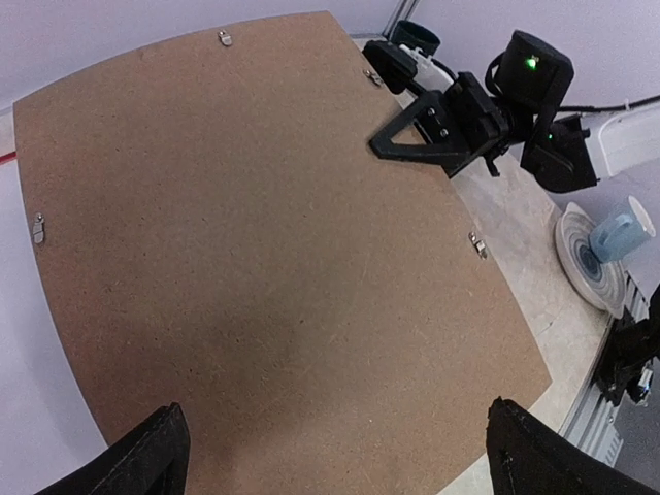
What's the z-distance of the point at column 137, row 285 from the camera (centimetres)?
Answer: 18.6 centimeters.
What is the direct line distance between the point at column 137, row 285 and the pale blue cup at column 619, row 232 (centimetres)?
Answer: 63.5 centimeters.
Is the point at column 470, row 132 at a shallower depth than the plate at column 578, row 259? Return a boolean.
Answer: True
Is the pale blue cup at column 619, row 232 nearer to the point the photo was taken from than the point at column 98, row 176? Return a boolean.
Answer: False
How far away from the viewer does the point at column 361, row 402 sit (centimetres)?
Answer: 20.4 centimeters.
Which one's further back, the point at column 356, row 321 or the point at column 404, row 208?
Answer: The point at column 404, row 208.
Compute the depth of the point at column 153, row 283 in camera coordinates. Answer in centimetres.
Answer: 19.0 centimeters.
